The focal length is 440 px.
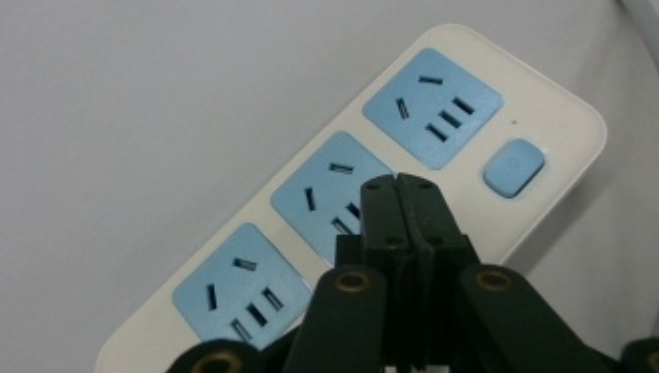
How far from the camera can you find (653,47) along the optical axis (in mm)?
161

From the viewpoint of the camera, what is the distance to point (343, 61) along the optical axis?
193 mm

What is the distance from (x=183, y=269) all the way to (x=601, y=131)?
13.8 cm

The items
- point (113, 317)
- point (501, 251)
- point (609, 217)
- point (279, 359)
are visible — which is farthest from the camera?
point (113, 317)

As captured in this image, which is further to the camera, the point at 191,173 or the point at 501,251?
the point at 191,173

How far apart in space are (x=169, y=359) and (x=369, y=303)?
0.091 meters

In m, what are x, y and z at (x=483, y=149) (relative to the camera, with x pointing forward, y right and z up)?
(0.133, 0.048, 0.012)

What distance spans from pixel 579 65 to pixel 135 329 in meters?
0.188

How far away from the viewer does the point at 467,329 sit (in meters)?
0.067

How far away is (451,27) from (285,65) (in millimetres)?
79

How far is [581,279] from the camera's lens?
0.140 metres

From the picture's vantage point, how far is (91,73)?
224mm

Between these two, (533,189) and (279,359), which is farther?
(533,189)

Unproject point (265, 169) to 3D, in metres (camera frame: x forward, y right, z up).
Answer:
(0.183, -0.026, 0.007)

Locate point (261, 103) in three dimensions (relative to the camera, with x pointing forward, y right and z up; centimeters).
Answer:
(19.5, -3.0, 3.7)

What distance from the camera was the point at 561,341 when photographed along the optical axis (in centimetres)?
5.5

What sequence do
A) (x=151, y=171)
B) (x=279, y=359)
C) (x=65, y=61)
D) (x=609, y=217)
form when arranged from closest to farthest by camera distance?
(x=279, y=359), (x=609, y=217), (x=151, y=171), (x=65, y=61)

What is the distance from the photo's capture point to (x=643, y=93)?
6.18 inches

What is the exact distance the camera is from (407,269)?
78 millimetres

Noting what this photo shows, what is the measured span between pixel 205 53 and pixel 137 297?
0.376 ft

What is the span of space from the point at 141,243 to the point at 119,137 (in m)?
0.054

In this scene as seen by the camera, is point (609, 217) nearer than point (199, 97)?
Yes

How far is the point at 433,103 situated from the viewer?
0.142 m
